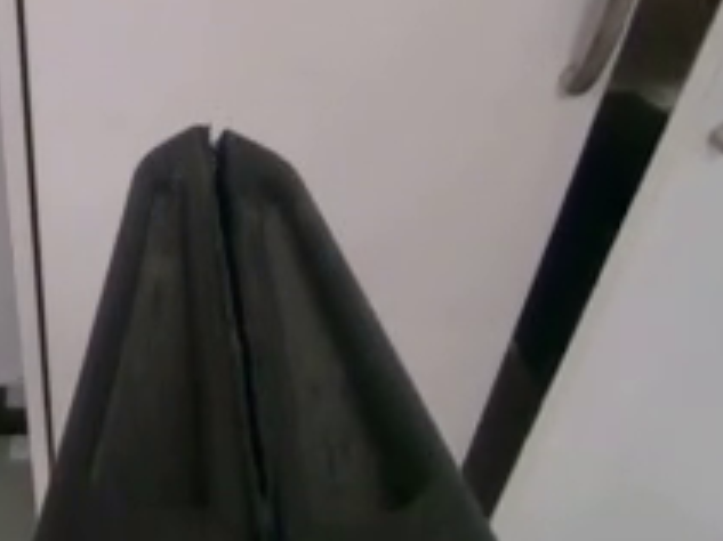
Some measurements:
Q: I'd like the distance from the camera to pixel column 440, row 11.
(A) 1068 millimeters (B) 501 millimeters
A: B
Q: Give me the depth of pixel column 697, row 457.
(A) 1212 millimeters (B) 815 millimeters (C) 547 millimeters (D) 368 millimeters
A: B
Q: Do you think pixel column 244, row 25 or pixel column 711, row 210 is closer to the camera?
(A) pixel column 244, row 25 (B) pixel column 711, row 210
A: A
